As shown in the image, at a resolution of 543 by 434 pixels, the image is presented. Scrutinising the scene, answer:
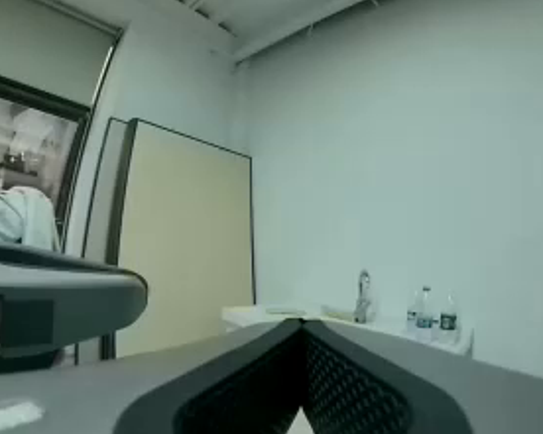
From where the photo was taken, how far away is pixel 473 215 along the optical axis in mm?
1079

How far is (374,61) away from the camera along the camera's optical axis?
152.2 centimetres

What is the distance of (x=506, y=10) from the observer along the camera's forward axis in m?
0.959

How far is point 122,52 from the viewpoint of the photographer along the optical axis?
1864mm

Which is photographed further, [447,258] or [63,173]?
[63,173]

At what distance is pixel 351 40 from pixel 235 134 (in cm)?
118.3

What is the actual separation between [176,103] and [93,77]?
65.3cm

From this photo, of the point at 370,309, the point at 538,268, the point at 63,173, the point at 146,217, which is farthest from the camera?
the point at 63,173

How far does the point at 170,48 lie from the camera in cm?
209.0

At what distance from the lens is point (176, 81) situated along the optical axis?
2127 mm

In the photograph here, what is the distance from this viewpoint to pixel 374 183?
145.6cm

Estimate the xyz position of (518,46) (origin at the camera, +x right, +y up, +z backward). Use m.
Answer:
(1.102, 0.759, -0.933)

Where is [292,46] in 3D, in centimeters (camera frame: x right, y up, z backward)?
(13.7, 134.0, -210.3)

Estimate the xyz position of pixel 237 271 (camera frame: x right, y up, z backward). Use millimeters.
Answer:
(-229, -364, -1977)

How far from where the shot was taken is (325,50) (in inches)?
71.97

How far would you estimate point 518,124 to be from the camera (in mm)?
949

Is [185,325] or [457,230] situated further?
[185,325]

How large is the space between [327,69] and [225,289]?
1.583 m

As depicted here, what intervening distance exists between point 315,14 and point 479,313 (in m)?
2.013

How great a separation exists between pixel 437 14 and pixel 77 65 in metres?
2.396

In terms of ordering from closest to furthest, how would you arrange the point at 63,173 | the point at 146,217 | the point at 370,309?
the point at 370,309 → the point at 146,217 → the point at 63,173

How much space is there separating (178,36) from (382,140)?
185.4cm
